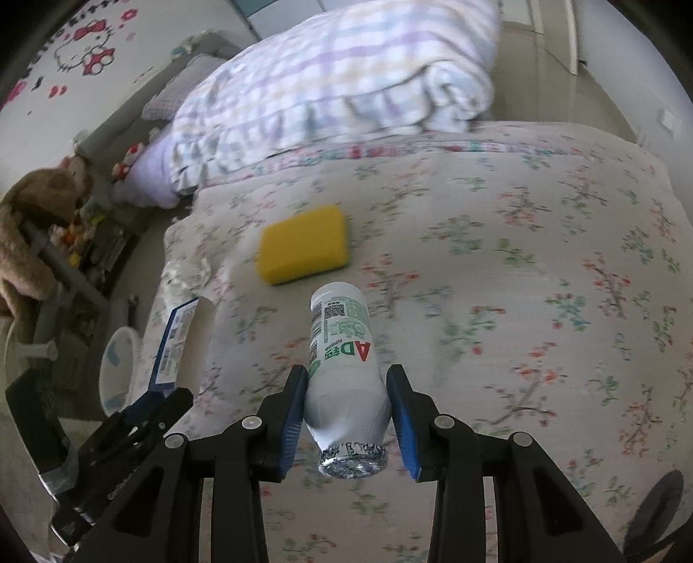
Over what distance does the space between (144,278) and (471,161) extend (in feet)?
4.723

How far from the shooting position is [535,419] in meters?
0.135

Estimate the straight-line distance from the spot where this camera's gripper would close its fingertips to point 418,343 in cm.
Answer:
7.7

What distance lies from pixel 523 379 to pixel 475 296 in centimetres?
7.1

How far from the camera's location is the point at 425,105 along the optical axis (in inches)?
8.21

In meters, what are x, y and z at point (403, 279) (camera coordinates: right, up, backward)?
(0.044, 0.020, -0.212)

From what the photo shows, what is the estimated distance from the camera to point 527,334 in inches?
6.26

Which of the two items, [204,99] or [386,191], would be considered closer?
[386,191]

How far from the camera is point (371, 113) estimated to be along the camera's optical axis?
0.237 meters

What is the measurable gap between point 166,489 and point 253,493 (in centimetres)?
2.3

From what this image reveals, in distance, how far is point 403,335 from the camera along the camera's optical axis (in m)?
0.194

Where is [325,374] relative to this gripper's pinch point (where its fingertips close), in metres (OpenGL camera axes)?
(-0.010, 0.009, 0.027)

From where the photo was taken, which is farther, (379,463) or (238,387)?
(238,387)

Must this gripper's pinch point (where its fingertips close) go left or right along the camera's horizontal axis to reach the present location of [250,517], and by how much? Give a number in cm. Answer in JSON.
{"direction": "left", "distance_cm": 2.2}

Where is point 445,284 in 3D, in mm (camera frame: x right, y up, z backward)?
(74, 15, -196)

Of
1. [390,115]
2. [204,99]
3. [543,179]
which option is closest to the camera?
[543,179]

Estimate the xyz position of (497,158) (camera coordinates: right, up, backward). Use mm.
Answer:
(160, 157, -224)

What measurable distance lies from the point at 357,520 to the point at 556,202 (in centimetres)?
31.9

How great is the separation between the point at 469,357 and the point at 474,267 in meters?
0.071

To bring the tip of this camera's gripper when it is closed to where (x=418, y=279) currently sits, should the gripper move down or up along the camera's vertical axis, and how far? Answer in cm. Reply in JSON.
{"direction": "up", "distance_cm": 5.6}

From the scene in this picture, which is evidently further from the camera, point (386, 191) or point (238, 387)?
point (386, 191)

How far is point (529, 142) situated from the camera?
21.7 centimetres

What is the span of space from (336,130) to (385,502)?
364 mm

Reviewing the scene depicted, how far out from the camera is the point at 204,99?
0.351m

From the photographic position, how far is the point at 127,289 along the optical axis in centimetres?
112.0

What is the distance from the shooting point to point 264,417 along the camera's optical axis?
79mm

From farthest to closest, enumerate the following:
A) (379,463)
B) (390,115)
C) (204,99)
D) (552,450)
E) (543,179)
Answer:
(204,99) > (390,115) > (543,179) > (552,450) > (379,463)
